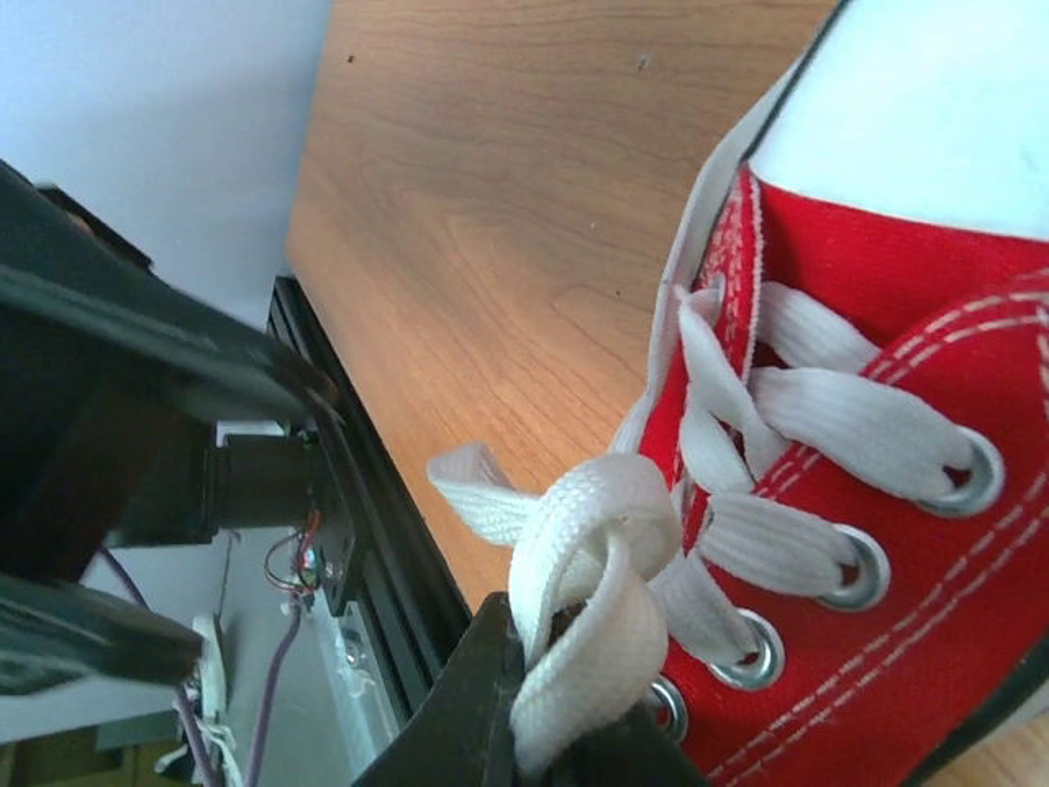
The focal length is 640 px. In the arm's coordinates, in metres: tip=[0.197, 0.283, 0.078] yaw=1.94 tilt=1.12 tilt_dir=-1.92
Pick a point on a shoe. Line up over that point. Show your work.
Shoe: at (885, 312)
Spot straight below the gripper: (819, 592)
Error right in the picture ≈ 0.042 m
Error up in the picture ≈ 0.041 m
Picture right, in the arm's axes = (cos(yaw), sin(yaw)) = (cos(1.94), sin(1.94)) = (-0.361, 0.933)
Picture up, in the arm's axes = (-sin(yaw), cos(yaw)) = (-0.933, -0.361)
Move = error right × picture right + error up × picture up = 0.042 × (-0.361, 0.933) + 0.041 × (-0.933, -0.361) = (-0.053, 0.024) m
New position = tip + move = (0.197, 0.283) + (-0.053, 0.024) = (0.144, 0.307) m
Length of the move = √((-0.053)² + 0.024²) = 0.058 m
Lined up already (within 0.02 m)? 0.058 ≥ 0.02, so no
